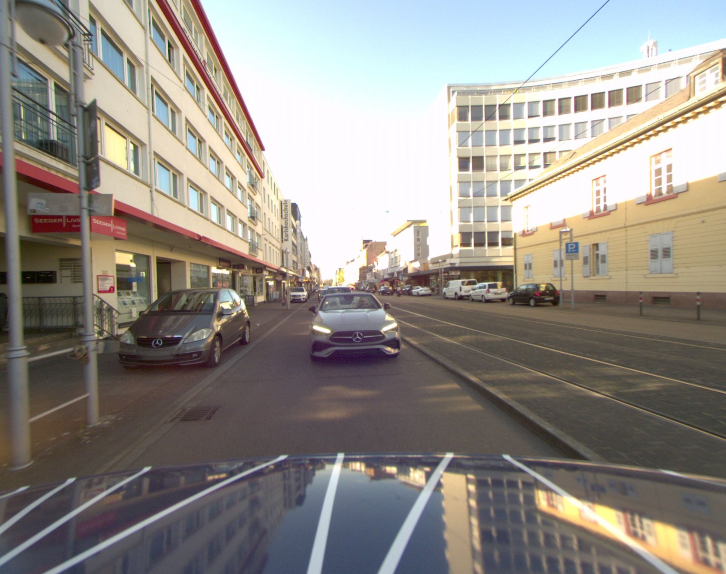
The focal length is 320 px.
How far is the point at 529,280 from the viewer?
27703 mm

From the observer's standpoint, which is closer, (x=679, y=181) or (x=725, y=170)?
(x=725, y=170)

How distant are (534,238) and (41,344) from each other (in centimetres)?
2958

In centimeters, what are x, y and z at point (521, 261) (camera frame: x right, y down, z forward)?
(1343, -213, 2880)

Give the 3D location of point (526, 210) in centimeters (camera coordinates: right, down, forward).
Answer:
(1345, -633, 2813)

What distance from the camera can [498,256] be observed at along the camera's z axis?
42.4m

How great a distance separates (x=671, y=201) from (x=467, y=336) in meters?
14.8

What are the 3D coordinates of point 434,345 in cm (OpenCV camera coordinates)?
(173, 147, 817)

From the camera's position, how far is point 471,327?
1131 centimetres

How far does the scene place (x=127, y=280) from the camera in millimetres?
11182

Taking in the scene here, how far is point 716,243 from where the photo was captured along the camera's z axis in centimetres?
1497

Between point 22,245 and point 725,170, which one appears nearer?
point 22,245

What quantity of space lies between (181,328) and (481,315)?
12950mm

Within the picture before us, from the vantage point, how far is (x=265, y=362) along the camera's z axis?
7.20 metres

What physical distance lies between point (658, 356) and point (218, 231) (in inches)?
754

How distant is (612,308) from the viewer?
17.8 metres

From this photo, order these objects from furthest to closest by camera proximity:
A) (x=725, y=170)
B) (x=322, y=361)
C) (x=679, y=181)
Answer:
1. (x=679, y=181)
2. (x=725, y=170)
3. (x=322, y=361)

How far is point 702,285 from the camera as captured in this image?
50.8ft

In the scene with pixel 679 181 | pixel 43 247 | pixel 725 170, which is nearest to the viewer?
pixel 43 247

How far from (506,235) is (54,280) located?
4380cm

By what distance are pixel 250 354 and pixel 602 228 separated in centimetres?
2192

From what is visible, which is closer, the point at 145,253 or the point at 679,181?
the point at 145,253

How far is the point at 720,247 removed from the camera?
48.6 feet
